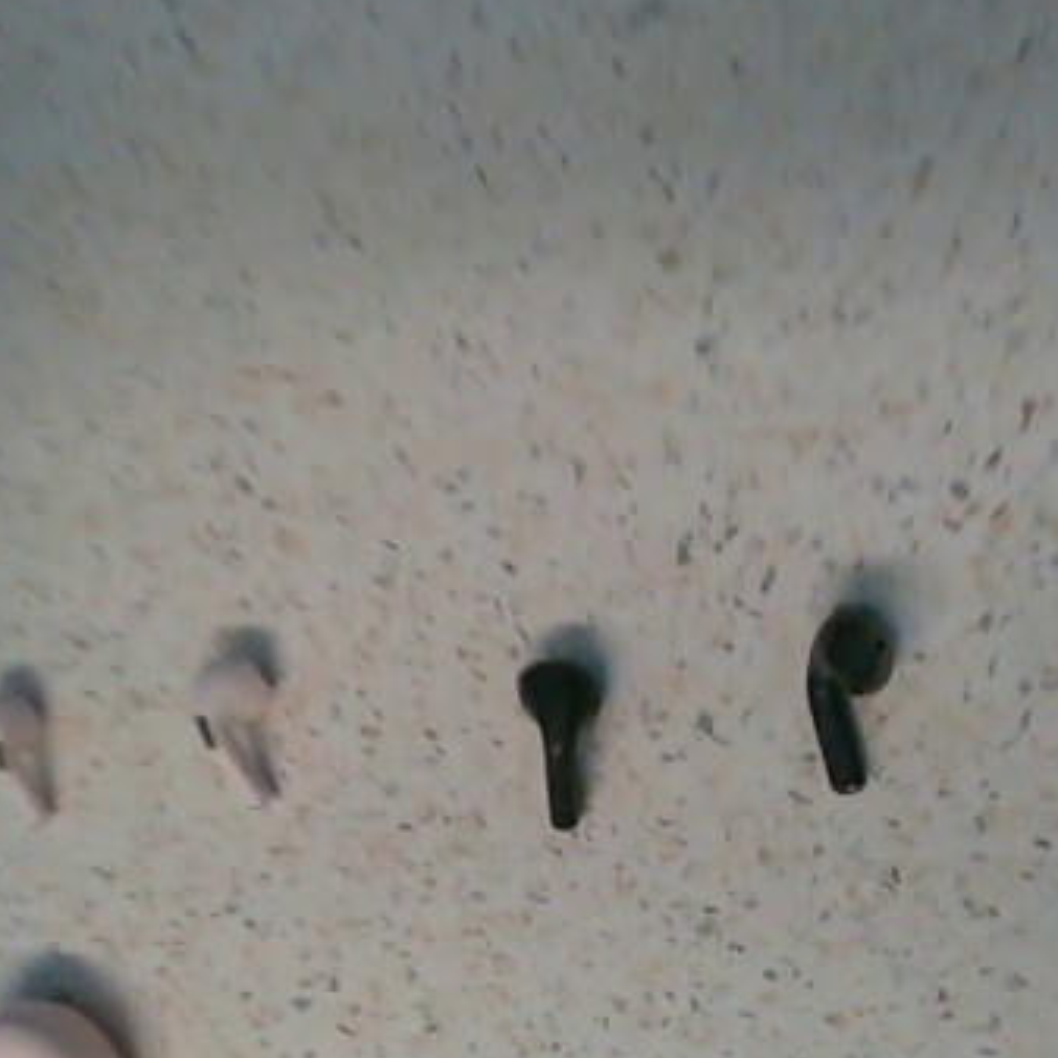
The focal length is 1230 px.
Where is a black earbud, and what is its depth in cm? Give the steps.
Position in the image: (855, 642)
Endpoints: (826, 767), (864, 608)
Apparent span = sqrt((864 - 826)**2 + (767 - 608)**2) = 163 px
Real span ~ 2.8 cm
Depth = focal length * real span / apparent span = 1230 * 2.8 / 163 = 21.1 cm
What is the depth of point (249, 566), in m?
0.266
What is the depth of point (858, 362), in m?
0.209
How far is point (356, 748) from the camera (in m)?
0.259
